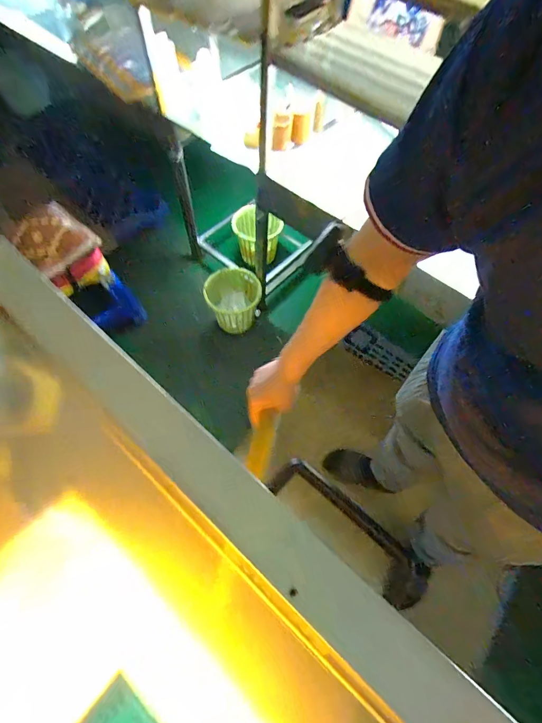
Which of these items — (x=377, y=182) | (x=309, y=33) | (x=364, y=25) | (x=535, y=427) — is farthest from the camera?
(x=364, y=25)

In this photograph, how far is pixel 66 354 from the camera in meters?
0.750

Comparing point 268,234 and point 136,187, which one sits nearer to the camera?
point 136,187

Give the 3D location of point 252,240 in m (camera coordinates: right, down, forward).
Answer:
(-0.091, -0.606, 1.713)

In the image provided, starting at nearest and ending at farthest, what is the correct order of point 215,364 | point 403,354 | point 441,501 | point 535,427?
point 535,427 < point 441,501 < point 403,354 < point 215,364

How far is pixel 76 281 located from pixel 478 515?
146.4 centimetres

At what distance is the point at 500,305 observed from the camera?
1.126ft

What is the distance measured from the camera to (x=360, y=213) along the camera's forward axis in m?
1.844

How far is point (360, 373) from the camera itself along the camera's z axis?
4.408ft

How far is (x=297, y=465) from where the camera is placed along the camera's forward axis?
0.442 metres

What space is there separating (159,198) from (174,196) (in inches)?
2.68

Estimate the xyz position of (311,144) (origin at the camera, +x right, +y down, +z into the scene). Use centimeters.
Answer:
(15.5, -82.4, 129.3)

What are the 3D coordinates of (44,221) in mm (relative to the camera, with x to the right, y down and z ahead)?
(-830, -512, 1251)

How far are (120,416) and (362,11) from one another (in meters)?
1.785

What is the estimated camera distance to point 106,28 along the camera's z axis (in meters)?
1.154

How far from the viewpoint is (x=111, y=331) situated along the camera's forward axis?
1592mm

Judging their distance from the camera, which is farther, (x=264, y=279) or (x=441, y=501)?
(x=264, y=279)

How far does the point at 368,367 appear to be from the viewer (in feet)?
4.381

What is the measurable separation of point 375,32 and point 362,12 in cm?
11.3

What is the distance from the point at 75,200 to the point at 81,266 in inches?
13.31

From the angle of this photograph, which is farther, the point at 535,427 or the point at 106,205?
the point at 106,205

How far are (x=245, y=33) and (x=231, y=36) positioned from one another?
0.110 metres

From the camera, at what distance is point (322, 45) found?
37.94 inches
